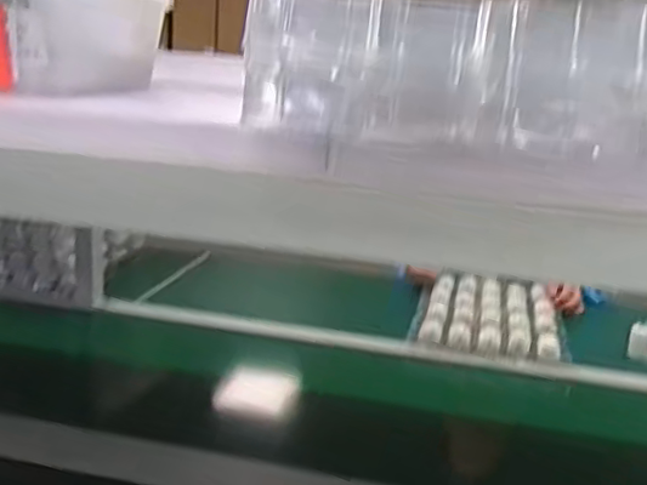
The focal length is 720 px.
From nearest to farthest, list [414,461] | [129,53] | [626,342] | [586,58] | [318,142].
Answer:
1. [586,58]
2. [318,142]
3. [129,53]
4. [626,342]
5. [414,461]

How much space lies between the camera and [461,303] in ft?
5.08

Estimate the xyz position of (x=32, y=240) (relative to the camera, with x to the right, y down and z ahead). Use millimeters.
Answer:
(-621, -5, 1536)

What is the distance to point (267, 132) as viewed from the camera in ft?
1.08

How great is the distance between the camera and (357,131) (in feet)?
1.02

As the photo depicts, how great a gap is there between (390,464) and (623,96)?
6.293ft

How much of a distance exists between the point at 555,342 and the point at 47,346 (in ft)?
3.43

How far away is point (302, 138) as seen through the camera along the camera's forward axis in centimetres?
32.9

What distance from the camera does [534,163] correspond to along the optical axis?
308mm

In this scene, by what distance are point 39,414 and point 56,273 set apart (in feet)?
0.98

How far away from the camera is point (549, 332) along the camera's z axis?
4.593 feet

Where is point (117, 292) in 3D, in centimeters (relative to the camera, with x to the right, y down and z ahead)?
(-51.2, 12.3, 179.7)

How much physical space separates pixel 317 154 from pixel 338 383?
185.8 cm

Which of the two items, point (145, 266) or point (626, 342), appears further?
point (145, 266)

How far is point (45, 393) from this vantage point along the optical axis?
5.109ft

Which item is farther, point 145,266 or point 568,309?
point 145,266

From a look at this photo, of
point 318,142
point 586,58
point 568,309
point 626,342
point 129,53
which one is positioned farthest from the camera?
point 568,309

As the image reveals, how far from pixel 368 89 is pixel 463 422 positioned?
5.780ft

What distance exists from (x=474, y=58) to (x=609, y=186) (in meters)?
0.08

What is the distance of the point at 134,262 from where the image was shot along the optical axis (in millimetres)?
1811

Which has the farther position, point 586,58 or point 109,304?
point 109,304

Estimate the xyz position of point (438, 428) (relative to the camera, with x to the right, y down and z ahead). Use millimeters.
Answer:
(311, 499, 1978)

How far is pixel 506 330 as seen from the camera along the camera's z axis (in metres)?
1.41
